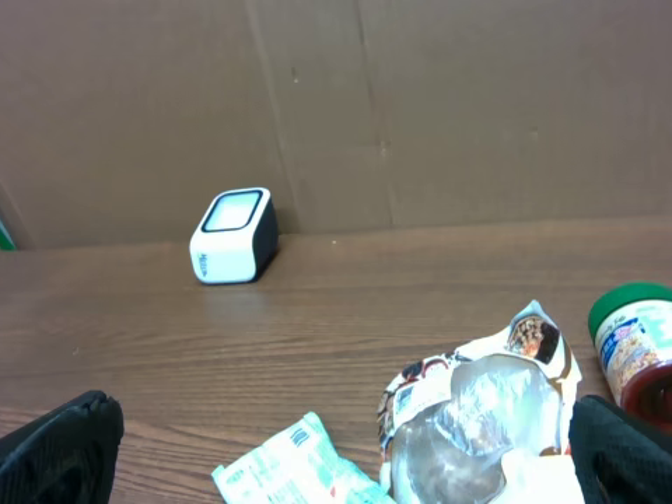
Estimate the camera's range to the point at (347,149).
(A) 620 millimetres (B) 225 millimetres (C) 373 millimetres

(A) 620 millimetres

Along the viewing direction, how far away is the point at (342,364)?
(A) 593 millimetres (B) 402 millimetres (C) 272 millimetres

(B) 402 millimetres

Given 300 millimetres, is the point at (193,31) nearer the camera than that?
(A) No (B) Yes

(A) No

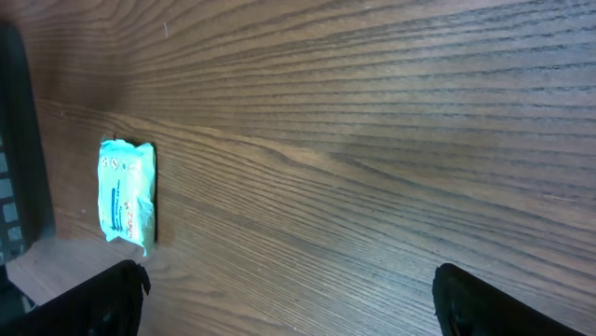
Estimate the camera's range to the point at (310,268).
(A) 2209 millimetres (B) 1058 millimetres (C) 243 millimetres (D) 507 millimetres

(C) 243 millimetres

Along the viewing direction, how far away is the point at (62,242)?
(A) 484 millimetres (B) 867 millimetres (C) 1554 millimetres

(A) 484 millimetres

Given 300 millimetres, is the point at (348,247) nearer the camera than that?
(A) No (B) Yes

(B) Yes

